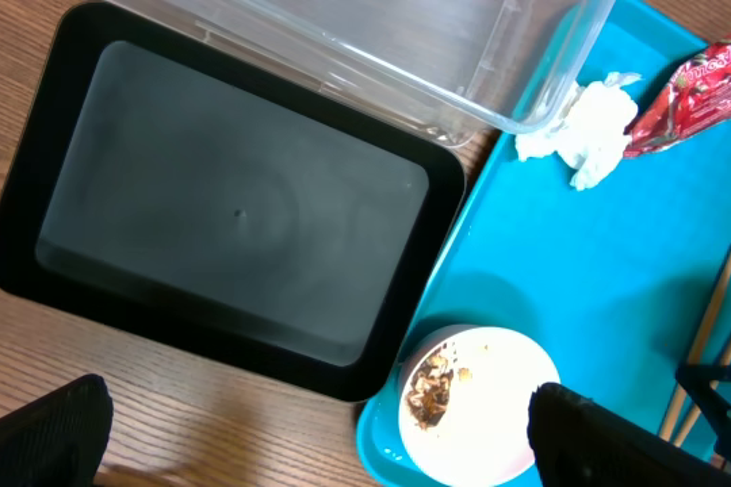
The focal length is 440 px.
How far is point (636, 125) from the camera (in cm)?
32.7
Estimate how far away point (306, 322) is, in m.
0.333
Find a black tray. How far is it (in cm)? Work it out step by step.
Pixel: (226, 214)
Opposite edges: (23, 136), (428, 273)
Size in the image = sqrt((428 - 23)**2 + (273 - 136)**2) = 428 px
True size ~ 28.0 cm
Distance from the camera = focal length * true size / size in the image = 440 * 28.0 / 428 = 28.8 cm
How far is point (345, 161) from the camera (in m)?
0.320
